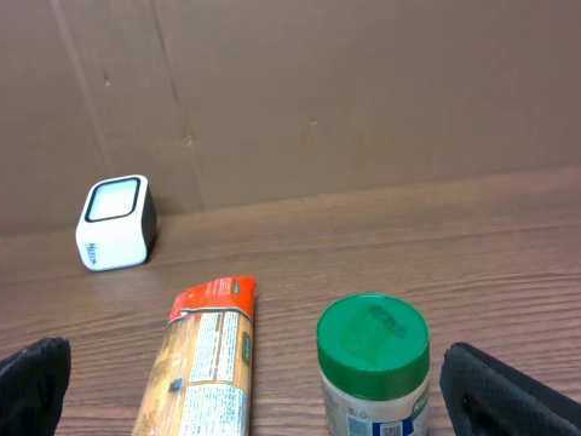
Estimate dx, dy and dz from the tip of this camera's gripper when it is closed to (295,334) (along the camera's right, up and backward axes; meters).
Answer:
(0.013, -0.073, -0.269)

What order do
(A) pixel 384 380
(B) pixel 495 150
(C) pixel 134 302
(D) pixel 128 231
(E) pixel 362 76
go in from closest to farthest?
1. (A) pixel 384 380
2. (C) pixel 134 302
3. (D) pixel 128 231
4. (E) pixel 362 76
5. (B) pixel 495 150

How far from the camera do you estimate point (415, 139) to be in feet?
1.953

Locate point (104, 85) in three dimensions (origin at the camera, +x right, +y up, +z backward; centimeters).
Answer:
(-27.8, 19.8, -56.1)

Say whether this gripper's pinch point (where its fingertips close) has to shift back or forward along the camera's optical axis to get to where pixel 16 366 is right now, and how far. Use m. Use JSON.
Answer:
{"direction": "back", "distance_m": 0.023}

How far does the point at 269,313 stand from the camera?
39.7 centimetres

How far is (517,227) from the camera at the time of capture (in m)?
0.481

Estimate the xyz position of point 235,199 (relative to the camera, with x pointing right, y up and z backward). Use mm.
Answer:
(-92, 31, -643)

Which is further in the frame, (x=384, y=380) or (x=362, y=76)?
(x=362, y=76)

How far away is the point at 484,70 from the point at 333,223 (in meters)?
0.289

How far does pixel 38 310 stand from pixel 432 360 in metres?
0.437

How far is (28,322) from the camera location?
1.405ft

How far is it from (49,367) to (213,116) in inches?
21.14

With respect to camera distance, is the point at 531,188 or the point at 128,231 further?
the point at 531,188

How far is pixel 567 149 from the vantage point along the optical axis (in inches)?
23.60

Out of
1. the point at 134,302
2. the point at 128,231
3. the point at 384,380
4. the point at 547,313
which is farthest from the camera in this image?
the point at 128,231

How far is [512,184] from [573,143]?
0.110 m

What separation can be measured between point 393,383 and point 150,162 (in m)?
0.520

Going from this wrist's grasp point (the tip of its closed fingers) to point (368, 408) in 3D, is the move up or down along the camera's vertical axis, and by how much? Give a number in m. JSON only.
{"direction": "down", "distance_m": 0.072}

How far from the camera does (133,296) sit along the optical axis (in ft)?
1.484

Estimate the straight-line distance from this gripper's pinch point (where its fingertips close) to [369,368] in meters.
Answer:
0.141

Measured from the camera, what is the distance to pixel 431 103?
0.571 meters

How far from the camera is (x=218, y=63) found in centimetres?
54.8

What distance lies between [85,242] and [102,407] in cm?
24.3

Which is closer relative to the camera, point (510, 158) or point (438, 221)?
point (438, 221)

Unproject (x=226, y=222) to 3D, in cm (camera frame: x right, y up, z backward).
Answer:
(-9.9, -0.6, -59.9)

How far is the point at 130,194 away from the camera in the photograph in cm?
53.1
